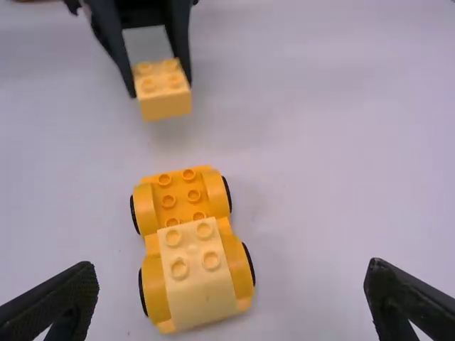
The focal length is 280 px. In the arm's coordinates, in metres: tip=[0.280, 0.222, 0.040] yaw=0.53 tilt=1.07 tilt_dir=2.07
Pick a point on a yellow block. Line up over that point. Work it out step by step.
Yellow block: pixel (200, 287)
Going straight down, the gripper lands at: (225, 304)
Gap right in the image ≈ -0.013 m
Gap up in the image ≈ 0.006 m
Image right, in the arm's axes = (cos(yaw), sin(yaw)) = (cos(0.53), sin(0.53)) = (0.863, 0.506)
Image up, in the arm's axes = (-sin(yaw), cos(yaw)) = (-0.506, 0.863)
Move = gap right × image right + gap up × image up = -0.013 × (0.863, 0.506) + 0.006 × (-0.506, 0.863) = (-0.014, -0.001) m
New position = tip + move = (0.280, 0.222) + (-0.014, -0.001) = (0.266, 0.221) m
Distance to move = √((-0.014)² + (-0.001)²) = 0.014 m
Already lined up (within 0.02 m)? 0.014 < 0.02, so yes
